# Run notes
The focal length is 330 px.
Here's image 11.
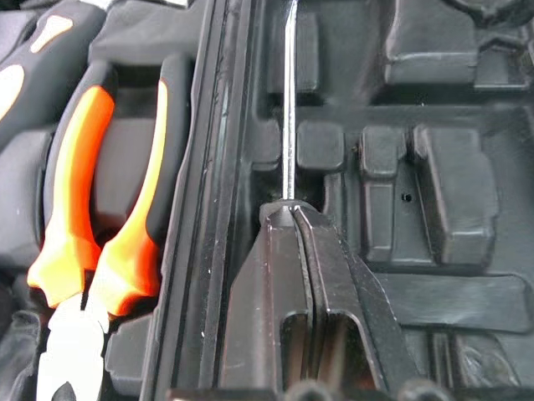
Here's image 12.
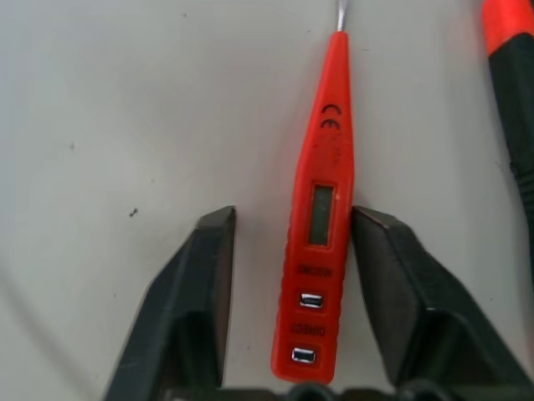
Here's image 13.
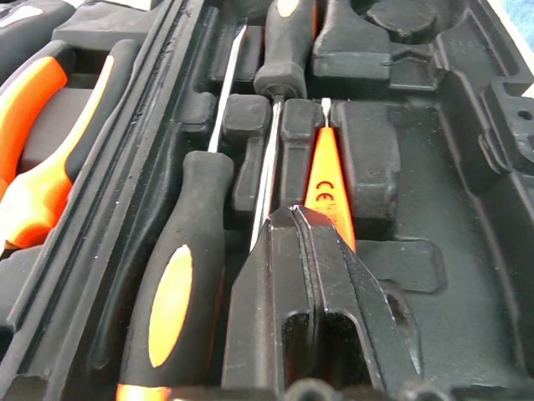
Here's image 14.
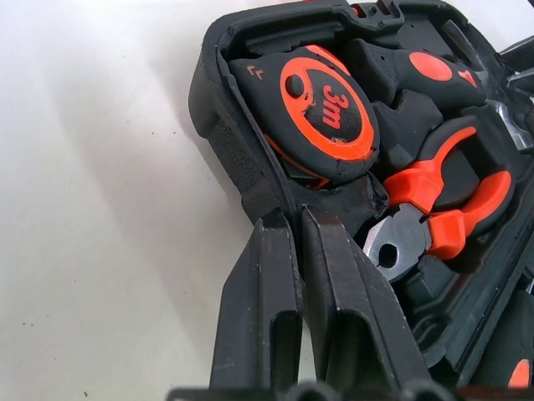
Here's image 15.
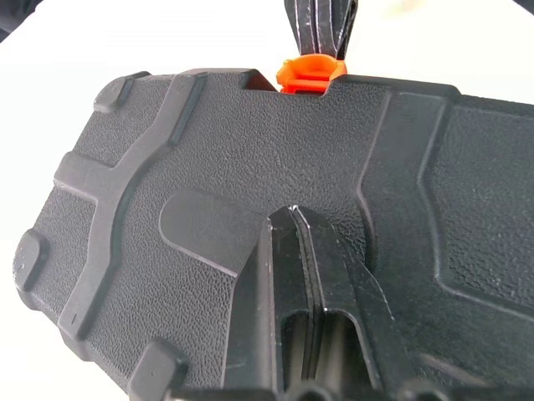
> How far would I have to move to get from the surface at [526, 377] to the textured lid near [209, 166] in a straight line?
121 mm
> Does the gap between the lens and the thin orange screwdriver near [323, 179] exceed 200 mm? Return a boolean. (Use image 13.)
false
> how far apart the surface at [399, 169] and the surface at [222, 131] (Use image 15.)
77 mm
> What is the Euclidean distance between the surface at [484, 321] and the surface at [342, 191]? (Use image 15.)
52 mm
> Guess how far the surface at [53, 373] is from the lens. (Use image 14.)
87 mm
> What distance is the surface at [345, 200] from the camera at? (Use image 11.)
114 mm
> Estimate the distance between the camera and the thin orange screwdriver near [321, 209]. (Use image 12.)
90 mm
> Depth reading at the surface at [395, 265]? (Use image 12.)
72 mm
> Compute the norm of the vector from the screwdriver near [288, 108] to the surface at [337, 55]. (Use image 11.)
38 mm
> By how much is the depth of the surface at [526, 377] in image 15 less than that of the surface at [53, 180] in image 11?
45 mm
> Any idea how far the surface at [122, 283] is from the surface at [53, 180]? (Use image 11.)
49 mm
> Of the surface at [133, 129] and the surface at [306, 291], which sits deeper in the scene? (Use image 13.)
the surface at [133, 129]
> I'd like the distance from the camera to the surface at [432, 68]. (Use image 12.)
101 mm
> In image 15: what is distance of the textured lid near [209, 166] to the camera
142 mm
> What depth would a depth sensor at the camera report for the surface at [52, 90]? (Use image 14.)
113 mm
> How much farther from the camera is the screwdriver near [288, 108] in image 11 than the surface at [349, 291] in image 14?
68 mm
